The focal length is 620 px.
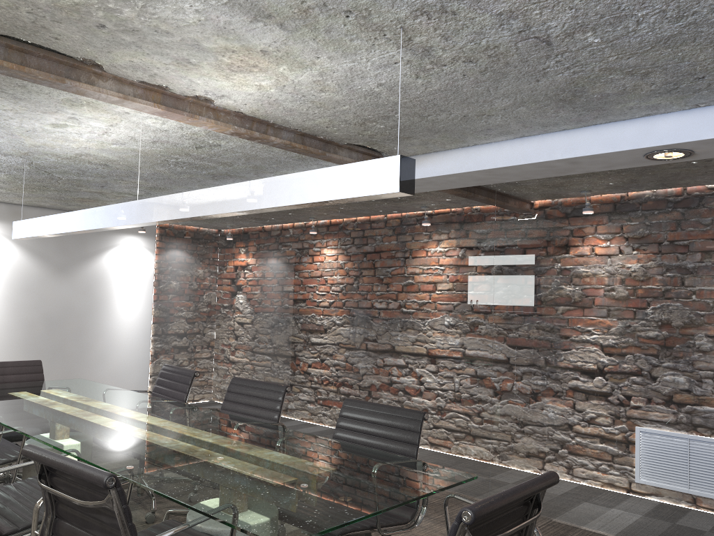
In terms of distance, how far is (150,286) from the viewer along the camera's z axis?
7.15 m

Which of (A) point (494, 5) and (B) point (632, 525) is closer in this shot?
(A) point (494, 5)

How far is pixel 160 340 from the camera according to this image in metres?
7.00

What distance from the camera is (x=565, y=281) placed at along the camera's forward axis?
3853 mm

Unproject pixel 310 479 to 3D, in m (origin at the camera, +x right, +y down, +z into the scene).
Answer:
(-0.15, 0.70, 2.03)

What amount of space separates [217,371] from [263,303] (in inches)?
38.5

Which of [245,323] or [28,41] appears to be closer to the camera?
[28,41]

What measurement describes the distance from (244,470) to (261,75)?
1450mm

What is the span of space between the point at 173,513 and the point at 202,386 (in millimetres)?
3119

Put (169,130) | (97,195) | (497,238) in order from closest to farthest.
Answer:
(169,130), (497,238), (97,195)

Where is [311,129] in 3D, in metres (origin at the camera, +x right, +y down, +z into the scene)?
(-0.23, -0.69, 3.09)

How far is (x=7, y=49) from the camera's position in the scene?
2152mm

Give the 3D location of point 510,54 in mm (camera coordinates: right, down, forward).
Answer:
(522, -723, 2098)

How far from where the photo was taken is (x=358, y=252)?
504 centimetres

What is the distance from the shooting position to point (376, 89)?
2.48 meters

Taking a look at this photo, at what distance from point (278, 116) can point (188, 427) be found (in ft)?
4.86

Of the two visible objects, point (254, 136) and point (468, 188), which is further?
point (468, 188)

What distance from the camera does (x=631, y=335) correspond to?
11.7ft

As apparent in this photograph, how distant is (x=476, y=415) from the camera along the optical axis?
4216 mm

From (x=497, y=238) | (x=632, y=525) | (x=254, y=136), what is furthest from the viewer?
(x=497, y=238)

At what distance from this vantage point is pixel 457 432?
431cm

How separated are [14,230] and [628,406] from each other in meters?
3.90

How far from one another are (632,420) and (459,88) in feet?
7.37
